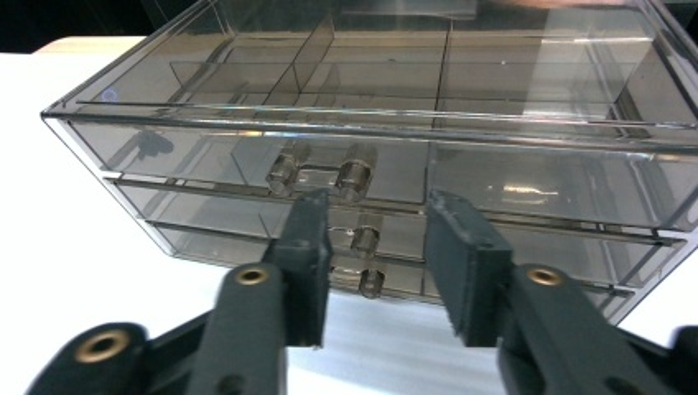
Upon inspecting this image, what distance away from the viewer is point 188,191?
0.154 meters

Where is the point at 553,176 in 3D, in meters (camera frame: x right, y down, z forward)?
(0.059, -0.006, 0.103)

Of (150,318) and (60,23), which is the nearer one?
(150,318)

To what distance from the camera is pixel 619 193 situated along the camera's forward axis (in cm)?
10.1

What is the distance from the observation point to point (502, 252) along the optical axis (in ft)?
0.240

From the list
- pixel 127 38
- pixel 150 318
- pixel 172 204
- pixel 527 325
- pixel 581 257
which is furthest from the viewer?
pixel 127 38

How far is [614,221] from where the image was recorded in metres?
0.108

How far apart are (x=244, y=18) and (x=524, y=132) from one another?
19.8 cm

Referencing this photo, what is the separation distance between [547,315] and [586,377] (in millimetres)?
13

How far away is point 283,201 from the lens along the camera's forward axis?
13.5cm

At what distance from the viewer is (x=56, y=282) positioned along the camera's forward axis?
215 millimetres

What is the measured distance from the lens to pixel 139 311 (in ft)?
0.636

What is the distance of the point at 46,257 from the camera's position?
0.229m

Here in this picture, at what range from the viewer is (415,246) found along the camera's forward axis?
13.9cm

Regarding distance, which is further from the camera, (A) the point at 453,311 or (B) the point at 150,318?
(B) the point at 150,318

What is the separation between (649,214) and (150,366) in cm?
13.2

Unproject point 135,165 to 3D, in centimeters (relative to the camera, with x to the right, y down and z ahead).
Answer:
(-9.0, -1.3, 15.1)

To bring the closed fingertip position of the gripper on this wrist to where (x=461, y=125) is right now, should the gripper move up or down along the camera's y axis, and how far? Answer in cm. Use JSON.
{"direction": "up", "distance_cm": 2.7}

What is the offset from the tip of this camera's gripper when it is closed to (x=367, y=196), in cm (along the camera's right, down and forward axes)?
(-0.2, -0.7, 0.6)

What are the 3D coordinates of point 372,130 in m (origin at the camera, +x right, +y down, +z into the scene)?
(0.007, -0.020, 0.108)

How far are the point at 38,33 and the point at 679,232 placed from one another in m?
1.494

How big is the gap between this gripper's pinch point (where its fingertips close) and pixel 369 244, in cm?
2.7

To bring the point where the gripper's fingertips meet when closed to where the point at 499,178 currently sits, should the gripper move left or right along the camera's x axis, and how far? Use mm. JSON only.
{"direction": "right", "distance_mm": 34}

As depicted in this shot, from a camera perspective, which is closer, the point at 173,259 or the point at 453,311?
the point at 453,311

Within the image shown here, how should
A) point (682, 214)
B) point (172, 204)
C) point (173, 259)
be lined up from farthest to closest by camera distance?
1. point (173, 259)
2. point (172, 204)
3. point (682, 214)

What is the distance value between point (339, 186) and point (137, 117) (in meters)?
0.083
